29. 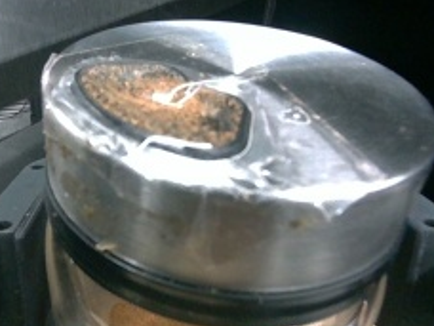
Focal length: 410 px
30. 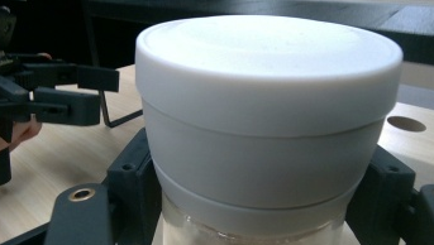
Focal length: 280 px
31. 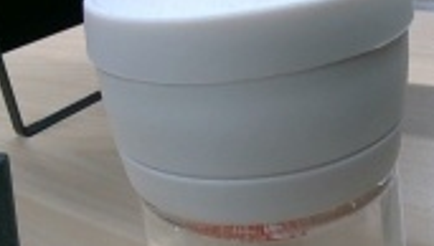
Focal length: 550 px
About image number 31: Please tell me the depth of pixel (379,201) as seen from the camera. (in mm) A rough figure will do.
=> 104
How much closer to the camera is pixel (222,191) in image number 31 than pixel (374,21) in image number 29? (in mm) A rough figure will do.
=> 810
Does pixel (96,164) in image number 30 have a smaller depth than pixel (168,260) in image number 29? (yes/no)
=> no
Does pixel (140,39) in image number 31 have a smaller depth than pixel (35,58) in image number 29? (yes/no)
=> yes
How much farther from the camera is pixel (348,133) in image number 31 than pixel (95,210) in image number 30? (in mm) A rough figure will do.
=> 28
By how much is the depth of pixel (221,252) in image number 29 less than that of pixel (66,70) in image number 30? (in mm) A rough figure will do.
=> 209
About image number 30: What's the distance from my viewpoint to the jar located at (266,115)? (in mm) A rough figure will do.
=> 48
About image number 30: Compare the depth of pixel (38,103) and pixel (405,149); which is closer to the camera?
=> pixel (38,103)
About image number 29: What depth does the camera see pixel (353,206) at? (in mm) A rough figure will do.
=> 59
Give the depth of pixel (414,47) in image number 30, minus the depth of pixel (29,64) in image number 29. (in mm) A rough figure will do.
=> -25
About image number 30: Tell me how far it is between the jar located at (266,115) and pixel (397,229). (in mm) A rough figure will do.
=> 56
